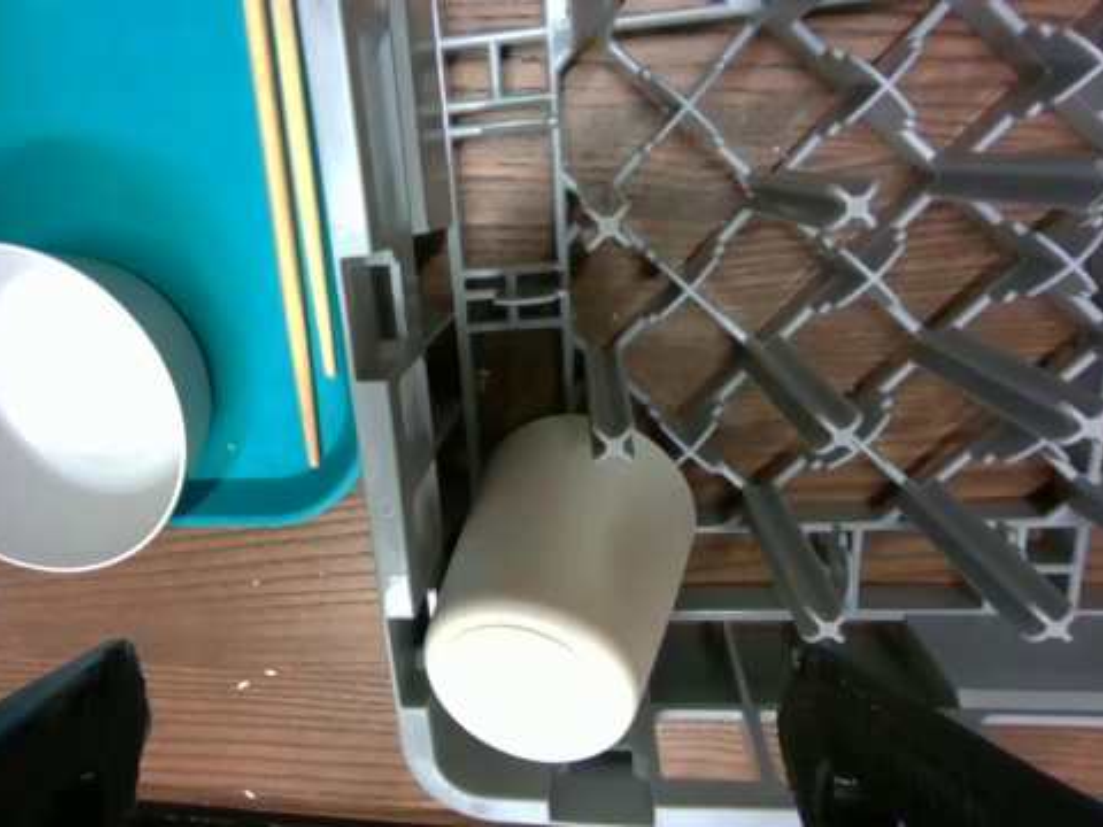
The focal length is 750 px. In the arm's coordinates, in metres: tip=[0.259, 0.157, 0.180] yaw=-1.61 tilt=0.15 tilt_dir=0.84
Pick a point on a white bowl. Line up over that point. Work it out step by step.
White bowl: at (35, 366)
Going straight down, the gripper lands at: (522, 341)
Offset right in the picture: about -0.192 m
Offset up in the picture: about -0.017 m
Picture right, in the arm's axes = (cos(yaw), sin(yaw)) = (cos(-1.61), sin(-1.61)) = (-0.039, -0.999)
Picture up, in the arm's axes = (-sin(yaw), cos(yaw)) = (0.999, -0.039)
Move = offset right * picture right + offset up * picture up = -0.192 * (-0.039, -0.999) + (-0.017) * (0.999, -0.039) = (-0.009, 0.192) m
New position = tip + move = (0.259, 0.157) + (-0.009, 0.192) = (0.250, 0.349) m
Distance to move = sqrt((-0.009)^2 + 0.192^2) = 0.192 m
Lined up already (within 0.02 m)? 0.192 >= 0.02, so no
